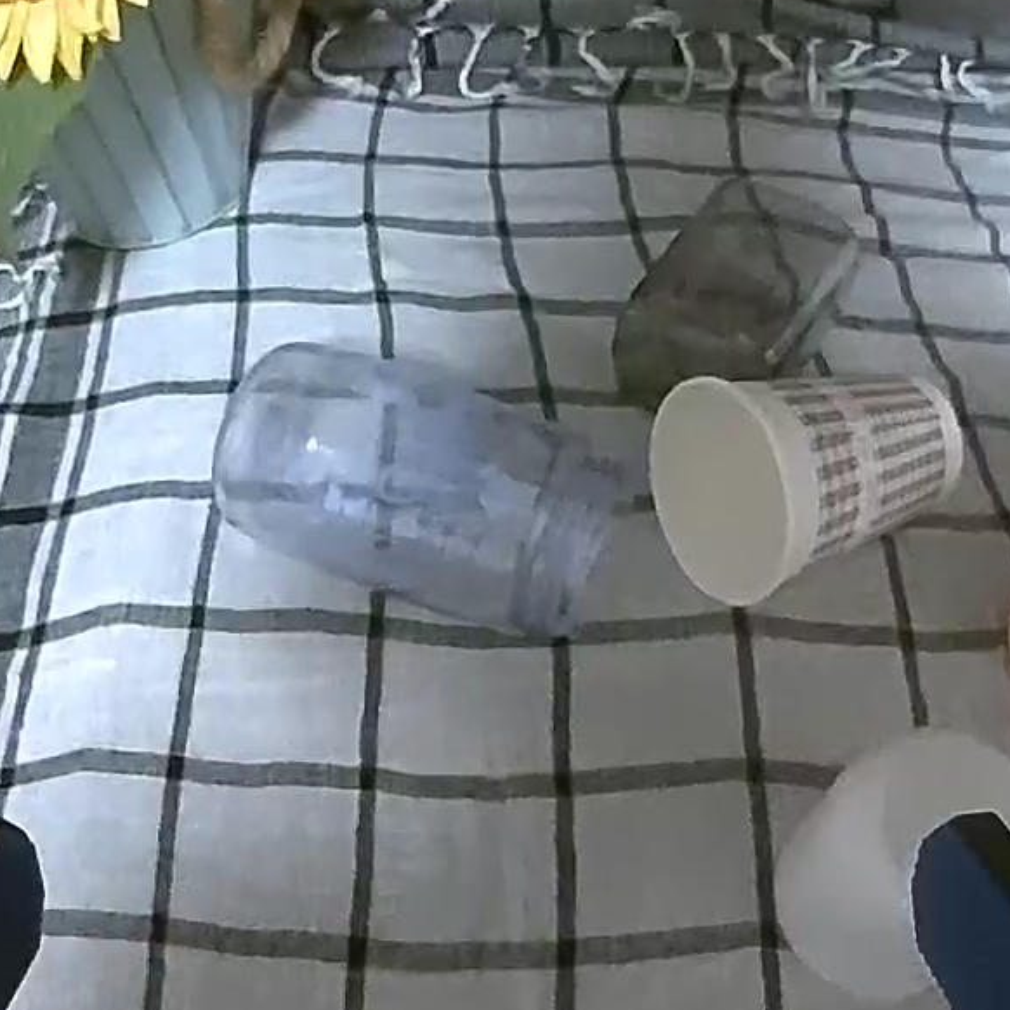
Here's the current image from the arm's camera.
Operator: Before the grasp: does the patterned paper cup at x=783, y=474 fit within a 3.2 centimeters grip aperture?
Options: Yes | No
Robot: No
